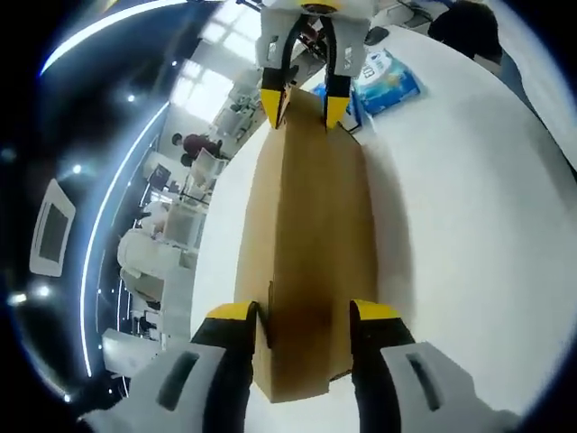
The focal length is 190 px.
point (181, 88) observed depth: 3518 millimetres
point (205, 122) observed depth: 4343 millimetres
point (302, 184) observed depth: 140 millimetres
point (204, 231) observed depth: 895 millimetres
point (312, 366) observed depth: 95 millimetres
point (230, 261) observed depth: 504 millimetres
